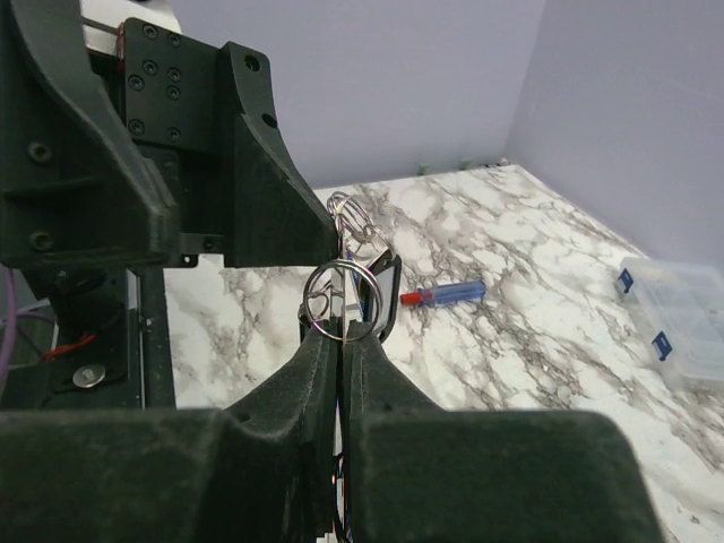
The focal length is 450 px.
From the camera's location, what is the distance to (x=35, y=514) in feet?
0.095

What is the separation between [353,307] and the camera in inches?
5.81

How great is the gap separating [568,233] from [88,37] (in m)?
0.726

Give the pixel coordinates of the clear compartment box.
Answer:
[677,322]

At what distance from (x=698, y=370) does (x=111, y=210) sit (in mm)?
579

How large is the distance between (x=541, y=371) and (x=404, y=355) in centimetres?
15.9

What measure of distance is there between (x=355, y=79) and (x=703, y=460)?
702mm

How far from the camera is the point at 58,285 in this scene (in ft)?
1.451

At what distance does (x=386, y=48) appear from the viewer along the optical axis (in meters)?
0.739

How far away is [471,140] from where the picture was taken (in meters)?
0.930

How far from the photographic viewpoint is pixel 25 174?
13.8 centimetres

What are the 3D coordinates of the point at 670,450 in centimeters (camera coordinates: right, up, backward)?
(30.8, -17.8, -44.3)

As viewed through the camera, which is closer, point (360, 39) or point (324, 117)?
point (360, 39)

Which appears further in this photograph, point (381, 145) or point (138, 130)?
point (381, 145)

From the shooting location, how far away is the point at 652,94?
656 mm

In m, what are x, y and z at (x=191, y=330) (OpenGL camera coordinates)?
(-0.204, -0.066, -0.520)

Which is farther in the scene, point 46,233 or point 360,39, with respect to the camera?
point 360,39

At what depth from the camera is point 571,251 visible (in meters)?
0.700

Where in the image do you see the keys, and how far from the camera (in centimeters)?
[353, 289], 15.0 centimeters
